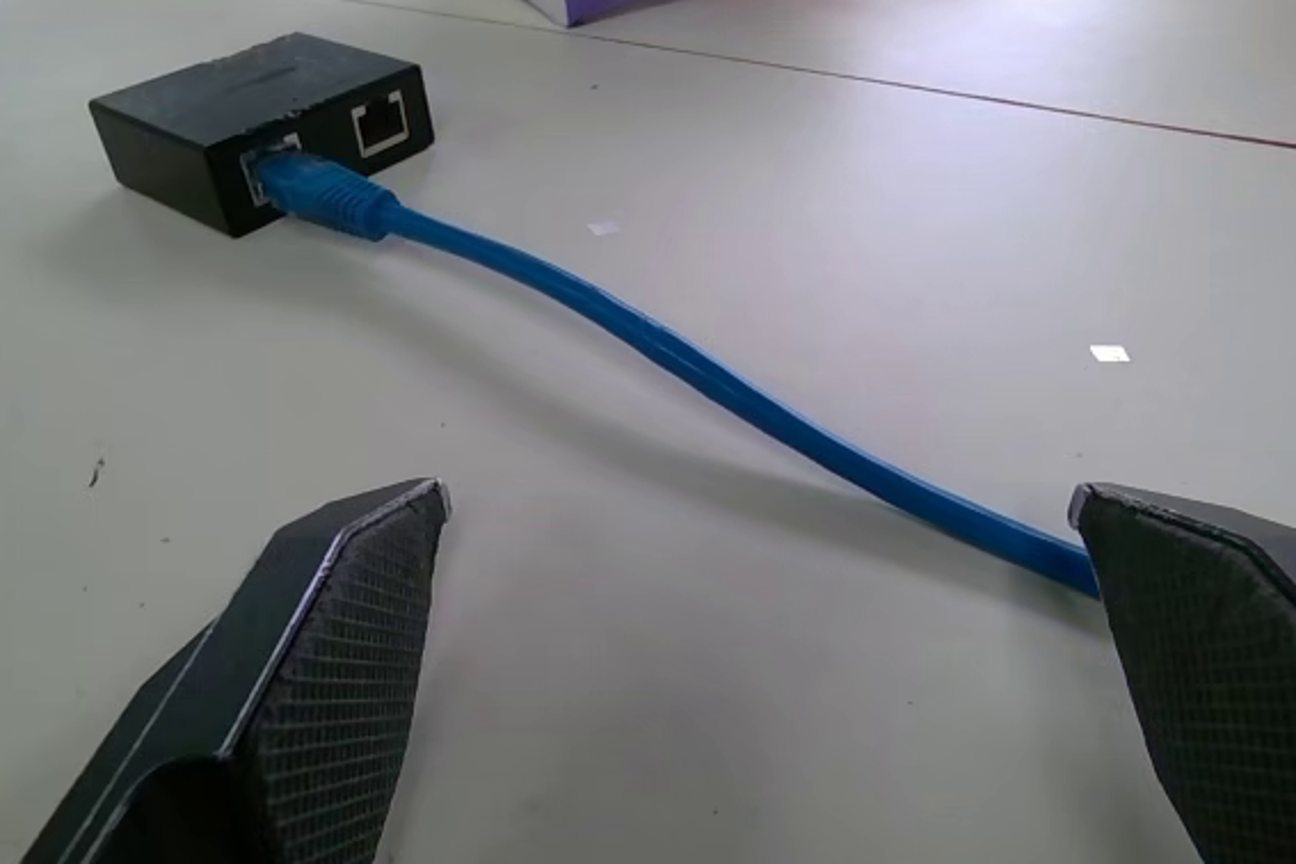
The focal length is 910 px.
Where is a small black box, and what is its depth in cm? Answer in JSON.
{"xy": [184, 133], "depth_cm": 16.9}
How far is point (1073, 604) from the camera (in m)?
0.104
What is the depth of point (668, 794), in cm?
9.1
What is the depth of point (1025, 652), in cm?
10.0
